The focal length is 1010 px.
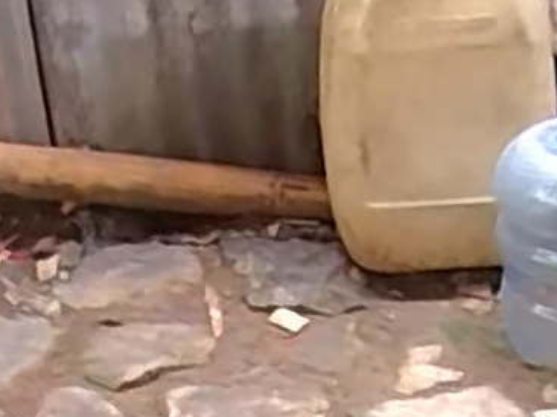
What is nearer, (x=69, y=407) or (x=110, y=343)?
(x=69, y=407)

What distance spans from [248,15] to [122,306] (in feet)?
1.49

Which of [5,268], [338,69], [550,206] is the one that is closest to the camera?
[550,206]

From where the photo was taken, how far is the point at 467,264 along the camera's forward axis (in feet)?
4.26

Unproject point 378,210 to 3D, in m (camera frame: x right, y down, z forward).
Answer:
(0.124, 0.002, 1.282)

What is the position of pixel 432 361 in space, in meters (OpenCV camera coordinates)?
(0.175, 0.173, 1.184)

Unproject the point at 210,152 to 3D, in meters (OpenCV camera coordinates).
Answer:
(-0.103, -0.084, 1.525)

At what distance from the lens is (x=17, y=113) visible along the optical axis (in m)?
1.49

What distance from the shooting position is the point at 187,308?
1.32 metres

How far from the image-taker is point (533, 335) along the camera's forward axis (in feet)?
3.79

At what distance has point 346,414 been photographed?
1113 mm

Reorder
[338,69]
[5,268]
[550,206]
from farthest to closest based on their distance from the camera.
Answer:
[5,268], [338,69], [550,206]

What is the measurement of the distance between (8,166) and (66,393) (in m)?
0.38

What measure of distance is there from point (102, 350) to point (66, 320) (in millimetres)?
94

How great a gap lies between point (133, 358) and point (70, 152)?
14.30 inches

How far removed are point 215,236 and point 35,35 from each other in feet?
1.28

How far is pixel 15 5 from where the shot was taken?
141.7 centimetres

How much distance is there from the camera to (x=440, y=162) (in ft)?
4.11

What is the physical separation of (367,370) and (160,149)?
1.685ft

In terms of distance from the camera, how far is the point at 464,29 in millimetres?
1199

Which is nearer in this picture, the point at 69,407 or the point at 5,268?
the point at 69,407

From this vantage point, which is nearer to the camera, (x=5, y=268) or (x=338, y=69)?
(x=338, y=69)

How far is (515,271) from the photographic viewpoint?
3.766ft
